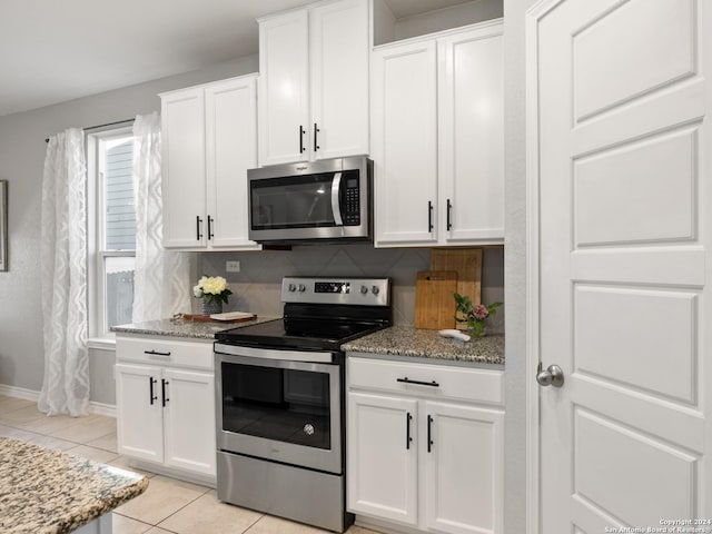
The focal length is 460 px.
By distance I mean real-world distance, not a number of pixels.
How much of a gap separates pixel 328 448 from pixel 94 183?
320 centimetres

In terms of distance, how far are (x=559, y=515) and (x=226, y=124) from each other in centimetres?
261

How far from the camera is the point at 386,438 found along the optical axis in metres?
2.07

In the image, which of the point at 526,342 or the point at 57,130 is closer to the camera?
the point at 526,342

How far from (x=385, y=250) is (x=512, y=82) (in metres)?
1.27

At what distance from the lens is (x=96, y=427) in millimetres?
3615

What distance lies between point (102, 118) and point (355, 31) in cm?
254

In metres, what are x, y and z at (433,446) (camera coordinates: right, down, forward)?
(0.34, 0.78, 1.98)

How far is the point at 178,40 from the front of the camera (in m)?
2.92

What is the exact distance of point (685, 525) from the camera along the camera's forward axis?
3.56 feet

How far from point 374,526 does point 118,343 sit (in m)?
1.85

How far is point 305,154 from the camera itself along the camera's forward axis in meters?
2.57

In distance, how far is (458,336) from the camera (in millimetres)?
2156

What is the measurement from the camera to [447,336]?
225cm

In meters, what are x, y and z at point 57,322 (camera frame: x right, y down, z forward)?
(-2.55, 0.47, 3.91)

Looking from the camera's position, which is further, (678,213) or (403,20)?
(403,20)

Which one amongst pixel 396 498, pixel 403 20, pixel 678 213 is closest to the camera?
pixel 678 213

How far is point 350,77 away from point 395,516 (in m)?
2.18

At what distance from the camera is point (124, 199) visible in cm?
389

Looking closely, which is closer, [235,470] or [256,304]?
[235,470]

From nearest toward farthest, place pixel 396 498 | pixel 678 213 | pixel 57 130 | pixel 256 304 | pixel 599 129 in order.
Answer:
1. pixel 678 213
2. pixel 599 129
3. pixel 396 498
4. pixel 256 304
5. pixel 57 130

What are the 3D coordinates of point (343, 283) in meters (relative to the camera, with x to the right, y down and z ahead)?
(-0.08, 0.10, 2.75)

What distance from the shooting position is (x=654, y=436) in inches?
45.9
